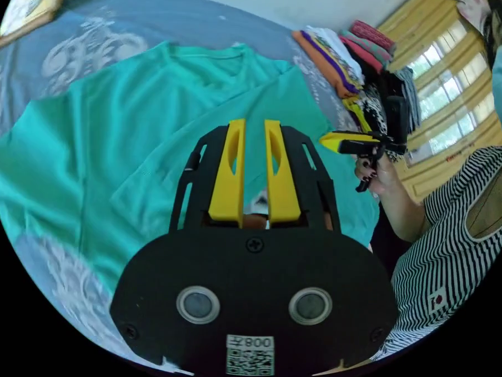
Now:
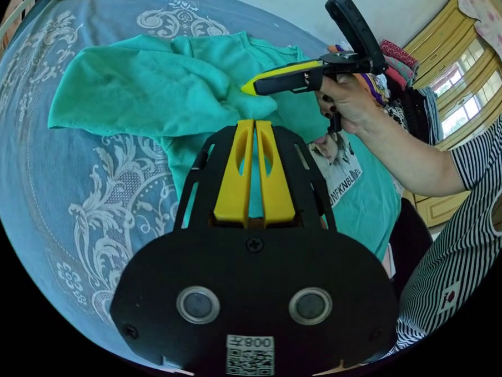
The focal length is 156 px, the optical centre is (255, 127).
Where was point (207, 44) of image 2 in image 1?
[109, 78]
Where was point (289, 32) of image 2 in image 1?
[239, 24]
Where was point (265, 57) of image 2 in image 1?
[191, 75]
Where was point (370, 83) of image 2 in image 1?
[341, 74]
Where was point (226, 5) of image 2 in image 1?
[154, 5]
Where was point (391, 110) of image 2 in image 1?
[366, 101]
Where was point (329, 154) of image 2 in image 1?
hidden
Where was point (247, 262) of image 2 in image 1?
on the gripper
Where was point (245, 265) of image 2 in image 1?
on the gripper
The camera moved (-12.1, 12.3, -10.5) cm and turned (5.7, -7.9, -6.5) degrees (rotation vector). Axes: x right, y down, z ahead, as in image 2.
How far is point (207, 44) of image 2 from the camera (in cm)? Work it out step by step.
In image 1: (109, 78)
Lens distortion: too large to triangulate
Depth ≈ 38.0 cm
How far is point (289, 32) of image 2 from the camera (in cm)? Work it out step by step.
In image 1: (239, 24)
Lens distortion: too large to triangulate
Depth ≈ 73.8 cm
